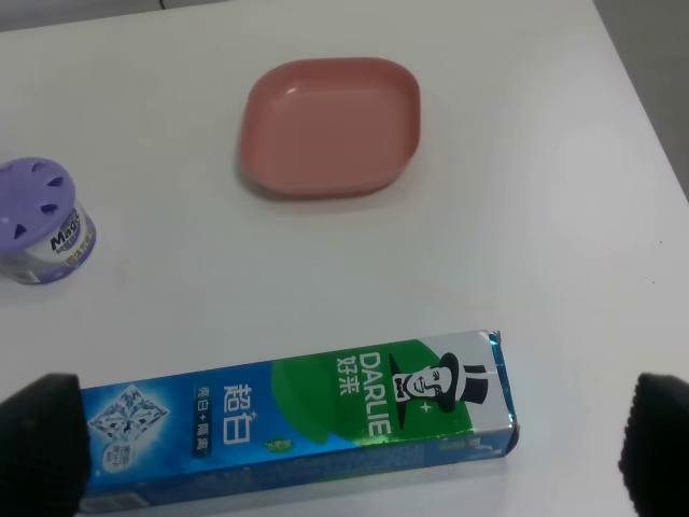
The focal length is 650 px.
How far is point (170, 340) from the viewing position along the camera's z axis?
16.69 inches

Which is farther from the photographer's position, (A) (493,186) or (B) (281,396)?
(A) (493,186)

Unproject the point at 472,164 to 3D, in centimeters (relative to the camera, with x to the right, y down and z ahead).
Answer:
(9.7, -7.4, 48.8)

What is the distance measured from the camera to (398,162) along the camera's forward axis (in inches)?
19.30

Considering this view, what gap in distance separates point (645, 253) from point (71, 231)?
383mm

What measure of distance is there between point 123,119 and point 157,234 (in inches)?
5.46

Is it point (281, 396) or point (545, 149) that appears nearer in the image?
point (281, 396)

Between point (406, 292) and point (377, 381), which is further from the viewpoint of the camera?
point (406, 292)

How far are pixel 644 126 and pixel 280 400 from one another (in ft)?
1.129

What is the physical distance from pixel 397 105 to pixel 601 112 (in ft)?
0.513

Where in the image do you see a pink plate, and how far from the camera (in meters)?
[331, 128], 0.519 meters

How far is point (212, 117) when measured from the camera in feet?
1.793

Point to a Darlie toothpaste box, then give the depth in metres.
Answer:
(303, 421), 0.340 metres

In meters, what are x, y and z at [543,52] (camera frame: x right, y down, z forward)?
(0.169, -0.178, 0.553)

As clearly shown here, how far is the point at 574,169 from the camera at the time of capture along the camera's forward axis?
1.556 feet

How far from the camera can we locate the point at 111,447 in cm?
34.4

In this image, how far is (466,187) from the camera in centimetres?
47.4

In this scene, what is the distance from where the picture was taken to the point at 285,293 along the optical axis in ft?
1.432

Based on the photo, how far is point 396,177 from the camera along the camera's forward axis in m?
0.481
